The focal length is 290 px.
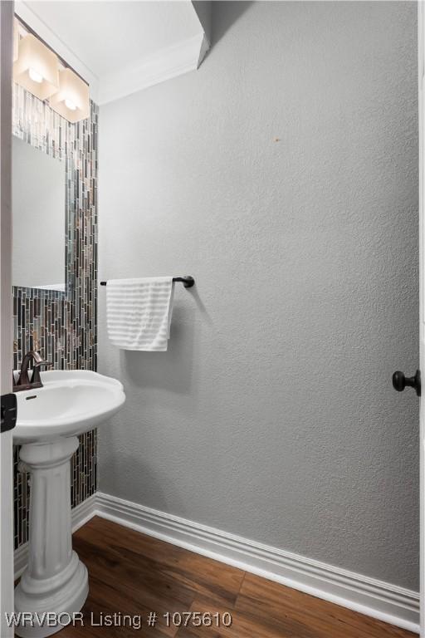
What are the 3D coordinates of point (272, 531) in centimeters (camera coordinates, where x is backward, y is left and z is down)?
(-118, -24, 85)

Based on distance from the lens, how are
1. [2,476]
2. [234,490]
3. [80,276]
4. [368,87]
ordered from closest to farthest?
[2,476], [368,87], [234,490], [80,276]

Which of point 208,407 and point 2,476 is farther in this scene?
point 208,407

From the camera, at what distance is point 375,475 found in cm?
103

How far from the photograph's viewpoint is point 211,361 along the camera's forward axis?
4.24 ft

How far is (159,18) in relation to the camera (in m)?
1.23

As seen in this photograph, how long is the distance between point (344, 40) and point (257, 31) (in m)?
0.36

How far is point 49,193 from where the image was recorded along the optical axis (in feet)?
4.30

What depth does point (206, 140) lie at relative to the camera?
50.8 inches

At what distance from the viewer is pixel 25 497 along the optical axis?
120 cm

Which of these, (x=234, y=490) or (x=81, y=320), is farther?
(x=81, y=320)

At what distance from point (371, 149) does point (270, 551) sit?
1.56 metres

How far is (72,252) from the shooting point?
4.70ft

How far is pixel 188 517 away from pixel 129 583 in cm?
31

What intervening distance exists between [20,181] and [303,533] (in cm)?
179

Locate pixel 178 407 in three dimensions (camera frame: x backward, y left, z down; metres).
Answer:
(-1.35, 0.16, 0.41)

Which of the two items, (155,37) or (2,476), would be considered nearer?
(2,476)

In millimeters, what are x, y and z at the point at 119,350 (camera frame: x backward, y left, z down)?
(-1510, 480, 164)

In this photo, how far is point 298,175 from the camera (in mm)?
1131

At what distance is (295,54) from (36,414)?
1.72m

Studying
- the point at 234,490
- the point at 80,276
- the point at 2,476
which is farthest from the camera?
the point at 80,276

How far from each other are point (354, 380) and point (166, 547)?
3.65ft

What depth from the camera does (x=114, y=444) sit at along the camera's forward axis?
151 cm
